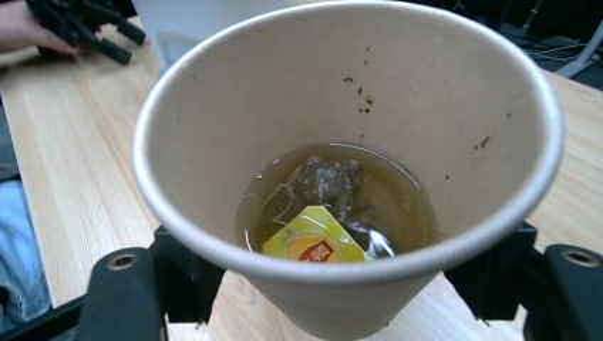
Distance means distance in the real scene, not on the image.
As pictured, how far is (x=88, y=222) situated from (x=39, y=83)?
293 millimetres

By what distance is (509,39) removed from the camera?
1797mm

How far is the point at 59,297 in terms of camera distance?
0.766 feet

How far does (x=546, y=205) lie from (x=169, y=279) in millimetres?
323

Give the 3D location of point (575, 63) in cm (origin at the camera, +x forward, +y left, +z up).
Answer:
(155.0, -138.3, 54.0)

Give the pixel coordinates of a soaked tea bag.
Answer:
[327,179]

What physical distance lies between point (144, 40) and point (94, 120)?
20.7 centimetres

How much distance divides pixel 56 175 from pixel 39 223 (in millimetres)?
61

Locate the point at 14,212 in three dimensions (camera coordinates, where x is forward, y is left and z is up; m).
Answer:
(0.320, 0.298, -0.044)

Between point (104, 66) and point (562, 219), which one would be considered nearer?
point (562, 219)

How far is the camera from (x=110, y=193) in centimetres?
29.8

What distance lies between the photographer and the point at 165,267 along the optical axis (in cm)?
6.9

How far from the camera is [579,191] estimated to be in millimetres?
285

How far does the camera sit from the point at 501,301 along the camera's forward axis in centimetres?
7.1

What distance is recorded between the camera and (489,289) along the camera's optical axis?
0.231 feet

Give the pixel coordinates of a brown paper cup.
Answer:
[342, 107]

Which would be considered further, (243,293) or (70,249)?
(70,249)

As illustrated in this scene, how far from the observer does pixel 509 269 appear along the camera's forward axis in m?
0.068

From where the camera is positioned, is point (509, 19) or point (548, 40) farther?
point (509, 19)
